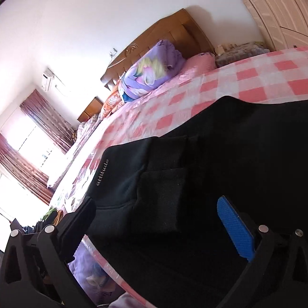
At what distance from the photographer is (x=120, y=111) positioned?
5.153 feet

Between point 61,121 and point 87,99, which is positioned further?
point 61,121

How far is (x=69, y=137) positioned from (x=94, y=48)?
8.801ft

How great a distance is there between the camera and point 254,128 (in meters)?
0.149

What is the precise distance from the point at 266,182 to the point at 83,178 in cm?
58.5

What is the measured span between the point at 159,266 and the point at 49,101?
471.4 cm

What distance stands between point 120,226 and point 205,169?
0.458 ft

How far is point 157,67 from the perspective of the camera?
1.077m

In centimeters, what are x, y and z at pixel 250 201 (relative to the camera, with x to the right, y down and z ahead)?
(9.2, 4.5, 11.2)

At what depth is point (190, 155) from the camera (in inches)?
7.75

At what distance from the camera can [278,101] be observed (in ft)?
0.526

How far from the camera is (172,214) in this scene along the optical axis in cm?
15.0

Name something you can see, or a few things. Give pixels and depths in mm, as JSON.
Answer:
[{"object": "pants", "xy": [227, 166], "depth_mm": 154}]

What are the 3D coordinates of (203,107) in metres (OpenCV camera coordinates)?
(0.109, -0.102, 0.295)

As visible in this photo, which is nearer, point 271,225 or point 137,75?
point 271,225

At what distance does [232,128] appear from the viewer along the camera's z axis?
0.565 feet

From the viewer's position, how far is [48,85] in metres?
2.707

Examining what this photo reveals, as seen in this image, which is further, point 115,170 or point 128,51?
point 128,51
